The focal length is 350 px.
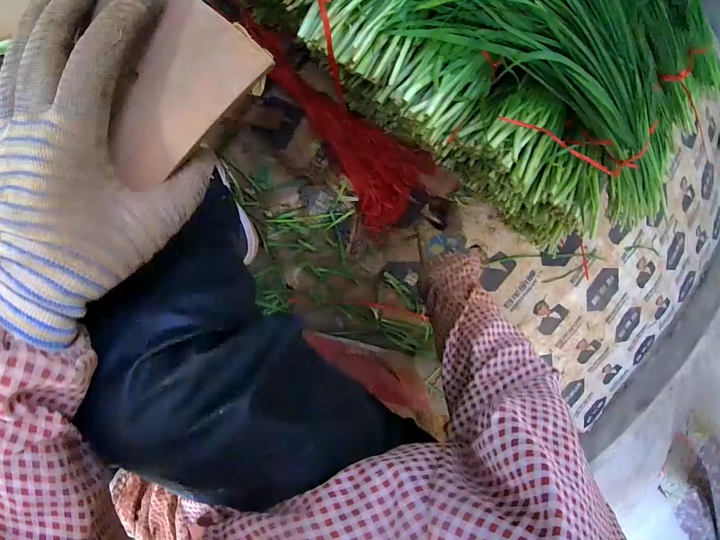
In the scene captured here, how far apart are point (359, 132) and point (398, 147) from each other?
66mm

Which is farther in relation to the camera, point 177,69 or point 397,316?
point 397,316

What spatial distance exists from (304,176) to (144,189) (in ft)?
1.372

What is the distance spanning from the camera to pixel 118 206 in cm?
11.8

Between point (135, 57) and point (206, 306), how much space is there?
0.163 metres

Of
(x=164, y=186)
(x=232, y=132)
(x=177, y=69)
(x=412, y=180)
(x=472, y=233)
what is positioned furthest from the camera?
(x=472, y=233)

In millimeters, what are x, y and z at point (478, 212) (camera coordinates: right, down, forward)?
(221, -105, 621)

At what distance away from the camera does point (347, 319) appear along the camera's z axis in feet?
2.273

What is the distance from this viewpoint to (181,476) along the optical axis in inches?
6.61

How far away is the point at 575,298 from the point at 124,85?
36.18 inches

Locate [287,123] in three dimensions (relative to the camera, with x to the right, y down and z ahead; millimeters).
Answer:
(-104, -226, 500)

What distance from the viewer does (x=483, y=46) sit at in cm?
28.4

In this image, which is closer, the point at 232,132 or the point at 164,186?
the point at 164,186

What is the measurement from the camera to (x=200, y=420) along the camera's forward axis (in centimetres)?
17.1

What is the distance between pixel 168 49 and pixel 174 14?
0.017 m

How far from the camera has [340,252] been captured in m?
0.602

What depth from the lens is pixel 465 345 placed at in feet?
1.232

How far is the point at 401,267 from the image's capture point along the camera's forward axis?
63.6cm

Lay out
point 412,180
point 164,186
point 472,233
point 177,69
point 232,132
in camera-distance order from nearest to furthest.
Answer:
point 177,69 → point 164,186 → point 232,132 → point 412,180 → point 472,233

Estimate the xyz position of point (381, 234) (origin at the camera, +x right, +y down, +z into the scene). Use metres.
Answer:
(0.037, -0.060, 0.599)

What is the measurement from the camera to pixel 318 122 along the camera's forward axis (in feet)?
1.627

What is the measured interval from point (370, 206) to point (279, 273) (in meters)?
0.202

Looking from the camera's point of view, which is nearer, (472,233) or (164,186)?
(164,186)
